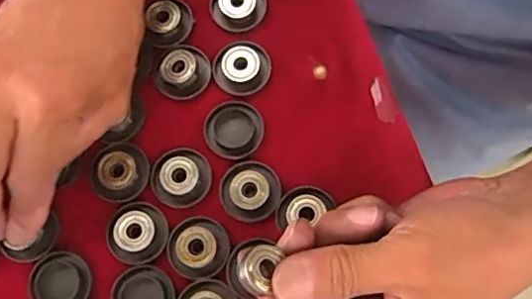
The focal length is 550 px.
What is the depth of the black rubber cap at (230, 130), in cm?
31.7
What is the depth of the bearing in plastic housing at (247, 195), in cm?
30.4
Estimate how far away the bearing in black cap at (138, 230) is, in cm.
29.9
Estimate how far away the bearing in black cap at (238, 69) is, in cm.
32.2
